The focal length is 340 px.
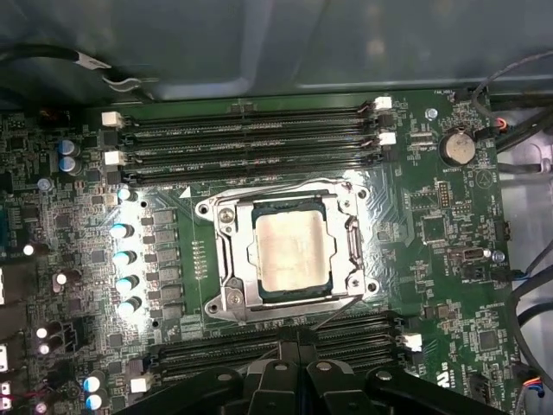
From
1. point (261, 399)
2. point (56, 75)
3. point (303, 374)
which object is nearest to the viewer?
point (261, 399)

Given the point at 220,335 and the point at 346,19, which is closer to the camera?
the point at 346,19

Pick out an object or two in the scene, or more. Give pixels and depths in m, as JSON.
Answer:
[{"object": "green motherboard", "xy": [432, 224], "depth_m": 0.217}, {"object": "cpu", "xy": [293, 252], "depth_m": 0.195}]

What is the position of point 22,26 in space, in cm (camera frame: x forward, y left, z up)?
(12.4, 9.2, 6.8)

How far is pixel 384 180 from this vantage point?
0.699ft

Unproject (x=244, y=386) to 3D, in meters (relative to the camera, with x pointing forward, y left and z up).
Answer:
(0.106, 0.009, -0.054)

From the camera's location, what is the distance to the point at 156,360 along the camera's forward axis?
18.1cm

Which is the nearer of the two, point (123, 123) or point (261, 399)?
point (261, 399)

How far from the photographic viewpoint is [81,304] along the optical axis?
186 millimetres

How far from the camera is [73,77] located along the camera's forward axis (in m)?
0.160

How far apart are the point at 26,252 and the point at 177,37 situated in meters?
0.130

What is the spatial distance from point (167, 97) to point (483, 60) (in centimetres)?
17.9

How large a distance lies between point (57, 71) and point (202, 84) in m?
0.069

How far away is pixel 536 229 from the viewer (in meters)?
0.243

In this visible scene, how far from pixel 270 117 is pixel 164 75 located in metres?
0.062

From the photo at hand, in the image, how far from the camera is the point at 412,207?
215 mm

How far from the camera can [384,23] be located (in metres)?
0.143

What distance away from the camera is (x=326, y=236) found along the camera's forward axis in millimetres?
199
